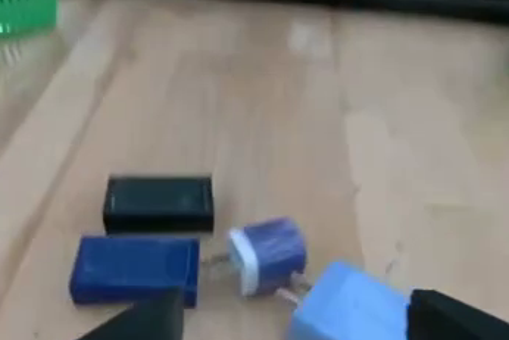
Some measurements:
Looking at a transparency of this image from the side where it reads correctly, is the black rectangle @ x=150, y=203 to the left or right?
[A] left
[B] right
Answer: A
If the photo were rotated 90 degrees counterclockwise, would the black rectangle appear above or below the light-blue block @ x=347, y=337?
[A] below
[B] above
Answer: A
Reading the image line by line, starting at the top like a page of text, which of the black rectangle or the light-blue block @ x=347, y=337 comes earlier?
[A] the light-blue block
[B] the black rectangle
Answer: B
Loading items starting from the right side of the image, is the dark-blue block @ x=128, y=267 loaded after or before the light-blue block @ x=347, y=337?
[A] after
[B] before
Answer: A
If you slide a card upward over the picture from the bottom, which of the dark-blue block @ x=128, y=267 or the black rectangle disappears sooner?
[A] the dark-blue block
[B] the black rectangle
Answer: A
A horizontal line sweeps up the photo from the bottom edge. Which of the light-blue block @ x=347, y=337 or the dark-blue block @ x=128, y=267 does it touch first?
[A] the light-blue block
[B] the dark-blue block
Answer: A
